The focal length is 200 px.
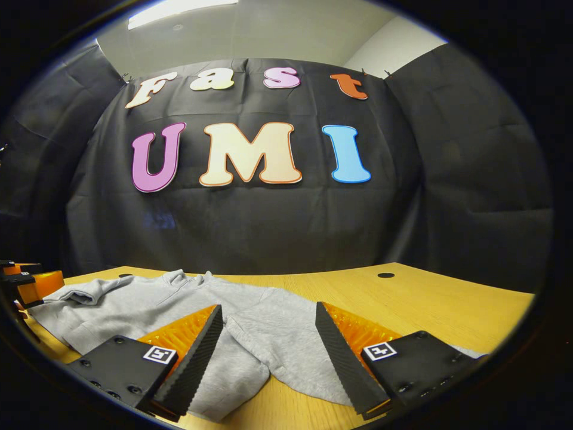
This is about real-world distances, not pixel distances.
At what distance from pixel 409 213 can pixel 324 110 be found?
0.619 m

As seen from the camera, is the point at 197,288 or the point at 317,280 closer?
the point at 197,288

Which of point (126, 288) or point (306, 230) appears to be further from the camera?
point (306, 230)

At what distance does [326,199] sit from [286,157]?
22.4 cm

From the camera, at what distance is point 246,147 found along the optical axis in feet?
2.151

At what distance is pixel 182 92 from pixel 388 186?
1051 mm

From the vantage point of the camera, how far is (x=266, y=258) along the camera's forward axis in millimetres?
637

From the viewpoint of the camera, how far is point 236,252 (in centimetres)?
63.0

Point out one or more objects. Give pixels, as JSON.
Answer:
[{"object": "counter", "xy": [424, 304]}]

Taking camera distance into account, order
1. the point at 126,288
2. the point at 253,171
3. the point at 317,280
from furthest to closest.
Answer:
the point at 253,171 → the point at 317,280 → the point at 126,288

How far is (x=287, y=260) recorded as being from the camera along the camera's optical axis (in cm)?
64.2

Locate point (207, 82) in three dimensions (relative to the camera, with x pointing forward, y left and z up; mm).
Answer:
(671, 370, 755)

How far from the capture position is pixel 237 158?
0.648 metres

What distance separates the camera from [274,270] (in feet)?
2.088

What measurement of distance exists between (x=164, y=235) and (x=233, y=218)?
0.926 feet

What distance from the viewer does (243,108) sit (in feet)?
2.219

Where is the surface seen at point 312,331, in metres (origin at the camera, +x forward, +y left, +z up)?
(0.239, -0.044, -0.197)

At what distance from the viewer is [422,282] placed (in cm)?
37.6
